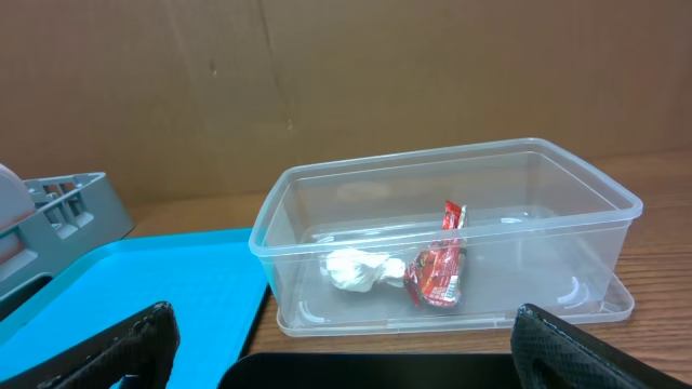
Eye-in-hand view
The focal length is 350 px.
Input: From this vantage point, how far off is the tissue?
Output: 300 mm
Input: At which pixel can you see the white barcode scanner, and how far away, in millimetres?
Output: No white barcode scanner in view
Input: Does point (x=572, y=243) sit beyond the 150 mm mark from the camera? Answer yes or no.
Output: Yes
Input: Is distance camera to point (x=315, y=323) smaller than 200 mm? Answer yes or no.
Output: No
Input: How far does the wrapper lie from the point of view of this shot?
Output: 296 mm
